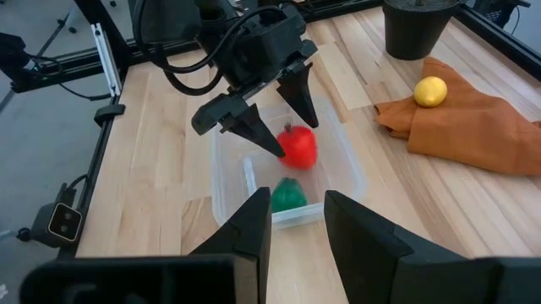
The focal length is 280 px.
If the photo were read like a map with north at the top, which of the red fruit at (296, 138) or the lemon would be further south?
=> The red fruit
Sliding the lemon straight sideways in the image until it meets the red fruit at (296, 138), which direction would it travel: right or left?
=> Left
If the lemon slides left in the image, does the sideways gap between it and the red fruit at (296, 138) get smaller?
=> Yes
